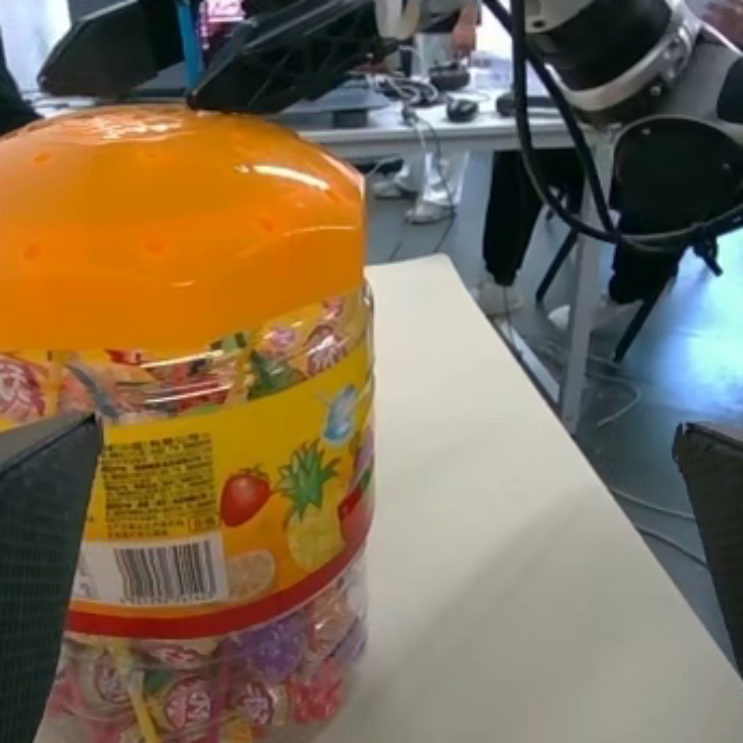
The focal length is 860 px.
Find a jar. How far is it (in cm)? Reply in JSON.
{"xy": [154, 404], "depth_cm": 21.3}
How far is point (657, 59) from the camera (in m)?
0.38
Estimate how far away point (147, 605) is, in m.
0.24
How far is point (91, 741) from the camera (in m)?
0.29
